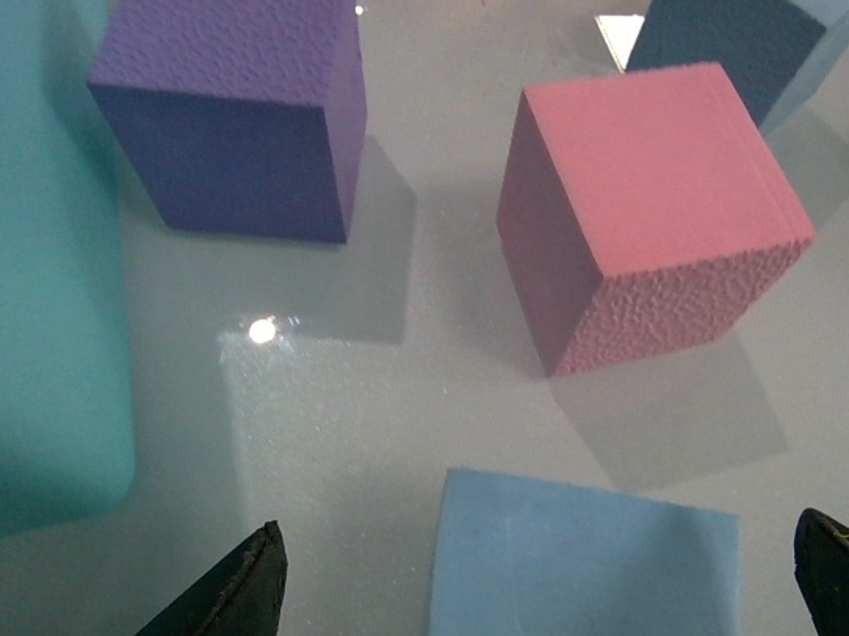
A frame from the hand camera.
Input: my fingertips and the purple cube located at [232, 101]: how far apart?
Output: 12.4 cm
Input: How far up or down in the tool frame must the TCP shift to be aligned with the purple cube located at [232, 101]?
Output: up by 5.3 cm
